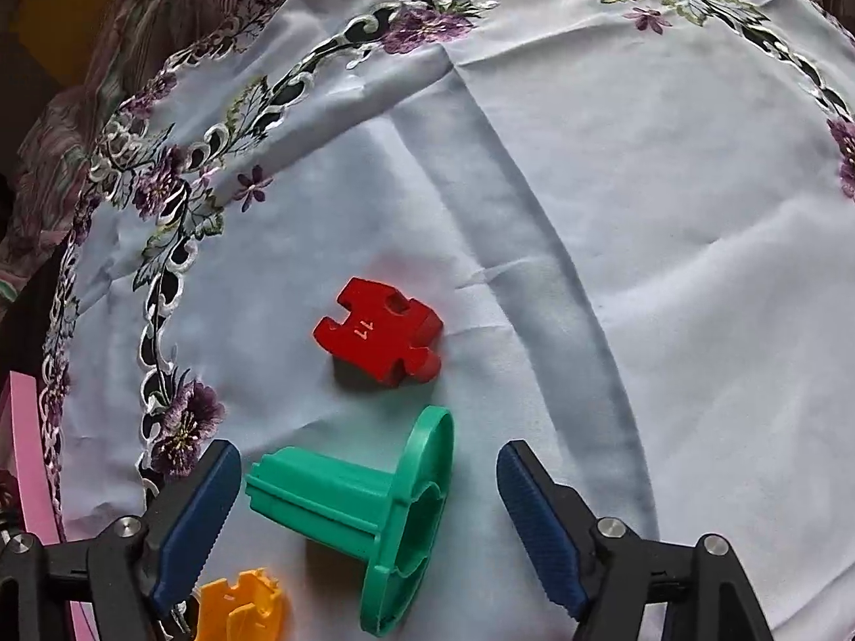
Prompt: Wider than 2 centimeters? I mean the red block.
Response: Yes

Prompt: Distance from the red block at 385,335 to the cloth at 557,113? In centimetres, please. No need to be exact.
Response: 13

